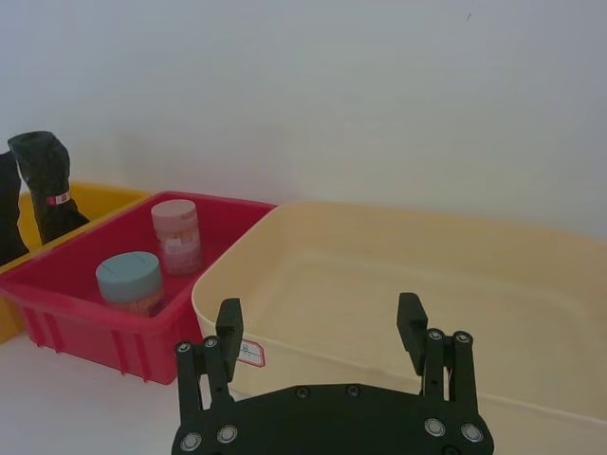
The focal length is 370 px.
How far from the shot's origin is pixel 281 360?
0.794ft

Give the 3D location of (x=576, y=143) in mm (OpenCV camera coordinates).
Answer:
(260, -80, 354)

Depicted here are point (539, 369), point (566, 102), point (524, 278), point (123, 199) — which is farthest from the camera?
point (123, 199)

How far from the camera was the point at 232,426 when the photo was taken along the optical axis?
0.337 ft

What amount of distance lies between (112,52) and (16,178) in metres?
0.201

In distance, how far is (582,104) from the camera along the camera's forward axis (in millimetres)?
338

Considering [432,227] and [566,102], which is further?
[432,227]

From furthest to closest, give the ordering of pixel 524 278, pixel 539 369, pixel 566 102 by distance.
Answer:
1. pixel 524 278
2. pixel 566 102
3. pixel 539 369

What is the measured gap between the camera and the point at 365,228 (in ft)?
1.498

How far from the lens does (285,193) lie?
48.2 centimetres

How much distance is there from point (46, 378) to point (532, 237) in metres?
0.484

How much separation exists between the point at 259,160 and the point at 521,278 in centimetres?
33.5

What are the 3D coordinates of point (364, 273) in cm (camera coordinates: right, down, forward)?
(7.2, 5.6, 45.2)

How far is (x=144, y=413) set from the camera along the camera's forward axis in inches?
11.22

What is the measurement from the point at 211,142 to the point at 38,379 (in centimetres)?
31.0

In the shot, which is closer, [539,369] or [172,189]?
[539,369]

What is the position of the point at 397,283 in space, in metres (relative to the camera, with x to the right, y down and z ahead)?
(0.108, 0.066, 0.435)

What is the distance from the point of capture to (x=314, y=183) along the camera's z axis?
46.5 centimetres

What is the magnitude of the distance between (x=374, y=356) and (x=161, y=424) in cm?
18.4

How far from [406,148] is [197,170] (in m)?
0.273

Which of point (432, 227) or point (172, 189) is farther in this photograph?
point (172, 189)

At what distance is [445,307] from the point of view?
0.390 meters

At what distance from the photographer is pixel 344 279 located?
443 mm
